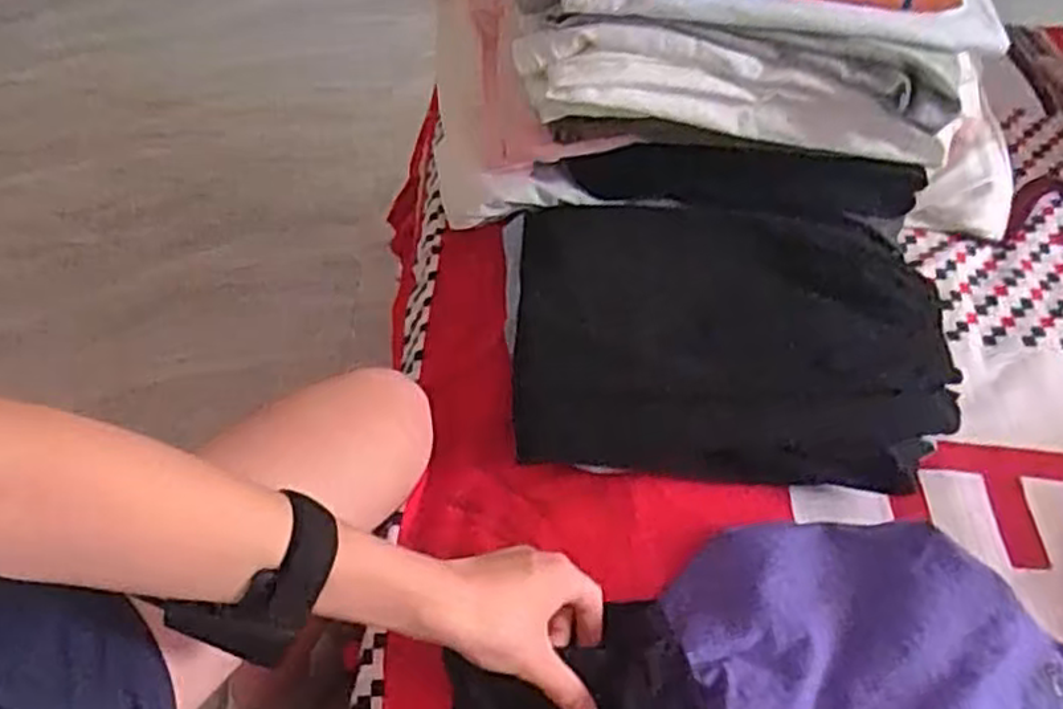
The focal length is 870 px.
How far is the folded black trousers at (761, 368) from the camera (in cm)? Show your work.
Edge pixels: (509, 348), (960, 376)
True size ≈ 35.2 cm
Apparent size = sqrt((960 - 509)^2 + (376 - 348)^2) = 452 px
Depth = focal length * true size / apparent size = 870 * 35.2 / 452 = 67.8 cm
